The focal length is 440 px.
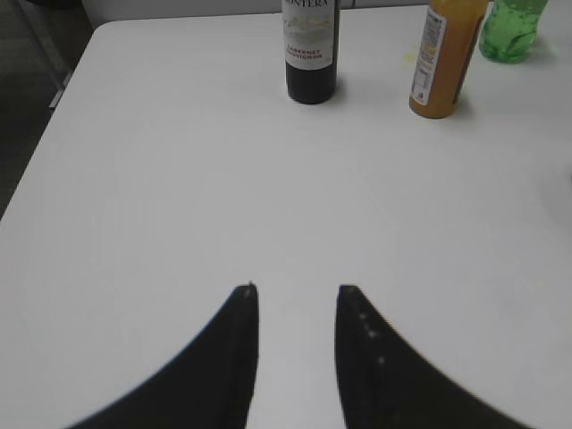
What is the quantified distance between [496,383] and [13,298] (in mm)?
397

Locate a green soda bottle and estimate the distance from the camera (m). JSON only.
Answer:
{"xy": [511, 31], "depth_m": 0.516}

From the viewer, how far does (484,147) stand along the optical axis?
461mm

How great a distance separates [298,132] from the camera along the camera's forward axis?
0.50m

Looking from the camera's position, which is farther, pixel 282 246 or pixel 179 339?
pixel 282 246

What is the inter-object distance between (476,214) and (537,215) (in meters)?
0.05

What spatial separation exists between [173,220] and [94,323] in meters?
0.12

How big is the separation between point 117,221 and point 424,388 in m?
0.41

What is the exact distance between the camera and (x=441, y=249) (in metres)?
0.39

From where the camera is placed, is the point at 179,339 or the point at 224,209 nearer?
the point at 179,339

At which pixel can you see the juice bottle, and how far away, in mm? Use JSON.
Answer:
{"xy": [444, 55], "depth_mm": 437}

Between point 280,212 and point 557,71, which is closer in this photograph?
point 280,212

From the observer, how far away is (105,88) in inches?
22.97

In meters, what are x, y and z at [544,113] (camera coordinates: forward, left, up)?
(0.485, -0.280, 0.097)

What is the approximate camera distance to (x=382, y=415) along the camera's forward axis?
69 millimetres

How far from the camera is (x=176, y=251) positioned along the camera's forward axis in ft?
1.34

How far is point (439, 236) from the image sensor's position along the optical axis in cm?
39.5

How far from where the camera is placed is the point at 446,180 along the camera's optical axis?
0.44 m

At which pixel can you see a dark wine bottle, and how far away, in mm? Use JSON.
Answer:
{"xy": [311, 49], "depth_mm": 461}

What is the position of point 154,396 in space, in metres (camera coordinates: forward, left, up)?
(0.069, 0.021, -0.030)
